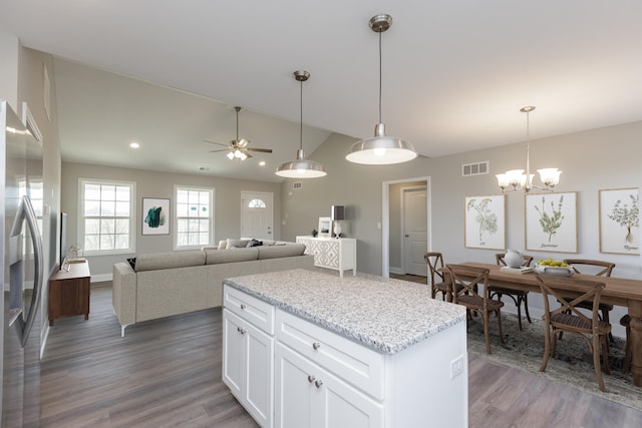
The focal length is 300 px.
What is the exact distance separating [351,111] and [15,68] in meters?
2.68

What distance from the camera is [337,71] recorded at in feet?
7.92

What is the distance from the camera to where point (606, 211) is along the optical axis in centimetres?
367

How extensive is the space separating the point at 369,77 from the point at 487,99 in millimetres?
1242

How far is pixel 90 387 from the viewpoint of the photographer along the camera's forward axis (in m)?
2.37

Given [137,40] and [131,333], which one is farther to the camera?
[131,333]

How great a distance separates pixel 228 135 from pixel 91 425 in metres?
5.41

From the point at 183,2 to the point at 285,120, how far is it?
16.4ft

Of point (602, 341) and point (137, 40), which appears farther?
point (602, 341)

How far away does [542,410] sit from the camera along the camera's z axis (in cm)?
212

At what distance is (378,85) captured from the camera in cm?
262

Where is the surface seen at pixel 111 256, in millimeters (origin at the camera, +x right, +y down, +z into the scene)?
(-4516, 910, 6492)

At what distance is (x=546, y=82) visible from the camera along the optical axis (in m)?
2.51

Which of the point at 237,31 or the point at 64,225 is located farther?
the point at 64,225

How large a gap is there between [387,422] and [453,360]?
51 cm

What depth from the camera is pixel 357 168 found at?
707 cm

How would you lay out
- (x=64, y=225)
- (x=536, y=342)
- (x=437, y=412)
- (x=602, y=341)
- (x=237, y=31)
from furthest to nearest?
1. (x=64, y=225)
2. (x=536, y=342)
3. (x=602, y=341)
4. (x=237, y=31)
5. (x=437, y=412)

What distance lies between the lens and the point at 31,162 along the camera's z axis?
1.50 meters

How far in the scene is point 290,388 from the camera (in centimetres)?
156

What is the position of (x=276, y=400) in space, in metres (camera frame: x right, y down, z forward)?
(-0.25, 1.03, 1.67)

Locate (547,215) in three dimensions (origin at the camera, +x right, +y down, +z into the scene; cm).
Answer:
(311, 1, 413)

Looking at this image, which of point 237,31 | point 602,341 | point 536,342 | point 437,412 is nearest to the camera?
point 437,412

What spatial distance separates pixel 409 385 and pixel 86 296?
13.8ft
